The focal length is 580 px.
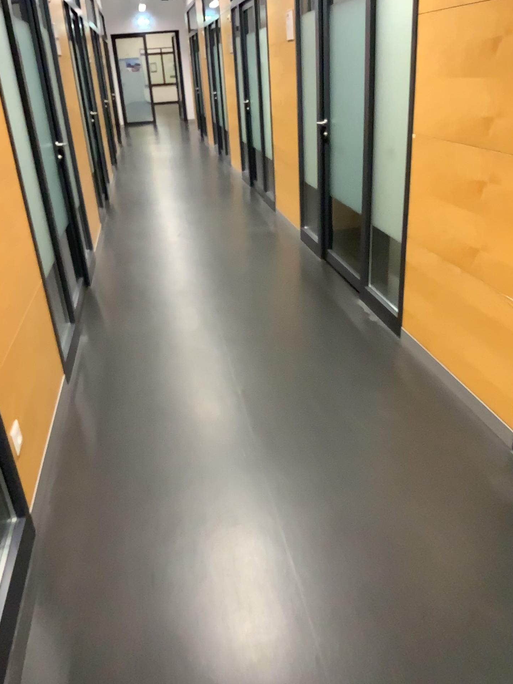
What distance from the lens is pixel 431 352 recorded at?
2.83m

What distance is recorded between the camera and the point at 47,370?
2199 millimetres

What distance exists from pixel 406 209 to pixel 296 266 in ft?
5.29

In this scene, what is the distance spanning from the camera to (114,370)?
306 centimetres

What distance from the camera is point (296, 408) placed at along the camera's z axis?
2.62 metres

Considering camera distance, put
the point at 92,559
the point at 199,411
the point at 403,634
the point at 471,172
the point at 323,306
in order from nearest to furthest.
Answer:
1. the point at 403,634
2. the point at 92,559
3. the point at 471,172
4. the point at 199,411
5. the point at 323,306

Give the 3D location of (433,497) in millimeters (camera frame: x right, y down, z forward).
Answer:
(622, 545, 2032)

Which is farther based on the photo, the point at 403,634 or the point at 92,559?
the point at 92,559

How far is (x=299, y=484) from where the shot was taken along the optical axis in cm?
214

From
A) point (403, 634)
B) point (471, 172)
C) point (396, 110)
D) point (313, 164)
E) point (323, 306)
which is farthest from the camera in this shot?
point (313, 164)

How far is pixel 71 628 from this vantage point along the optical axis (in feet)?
5.39

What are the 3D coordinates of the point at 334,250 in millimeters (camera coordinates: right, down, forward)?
(628, -739, 4637)

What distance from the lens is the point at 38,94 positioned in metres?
3.43

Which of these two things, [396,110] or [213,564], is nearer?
[213,564]

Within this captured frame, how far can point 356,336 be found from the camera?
10.7ft

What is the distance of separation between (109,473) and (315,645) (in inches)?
42.3

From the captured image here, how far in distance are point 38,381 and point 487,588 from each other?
1.64m

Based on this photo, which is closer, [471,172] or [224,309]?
[471,172]

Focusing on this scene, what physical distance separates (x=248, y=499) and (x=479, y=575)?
0.79 m

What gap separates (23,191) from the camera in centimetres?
234

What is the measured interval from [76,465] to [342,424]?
1.11 metres

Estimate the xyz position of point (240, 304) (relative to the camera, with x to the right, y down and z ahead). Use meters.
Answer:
(-0.11, -0.25, 3.79)

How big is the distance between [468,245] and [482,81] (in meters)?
0.62
